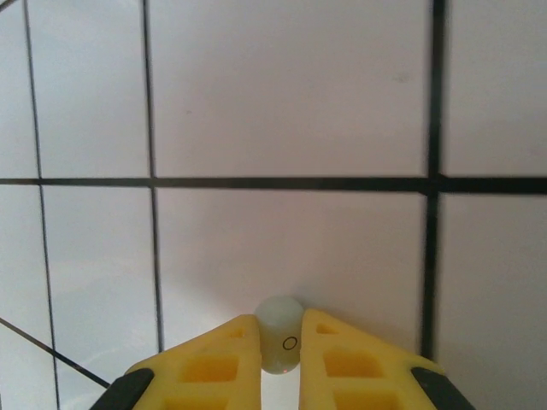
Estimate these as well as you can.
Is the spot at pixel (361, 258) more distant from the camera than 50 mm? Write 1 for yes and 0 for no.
1
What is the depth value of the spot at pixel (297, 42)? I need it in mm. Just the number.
91
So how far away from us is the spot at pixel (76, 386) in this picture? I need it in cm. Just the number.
18.4
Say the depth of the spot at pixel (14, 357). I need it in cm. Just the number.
23.3
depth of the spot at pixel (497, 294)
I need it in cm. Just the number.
7.0
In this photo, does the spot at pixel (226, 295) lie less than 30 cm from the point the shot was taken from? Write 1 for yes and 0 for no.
1
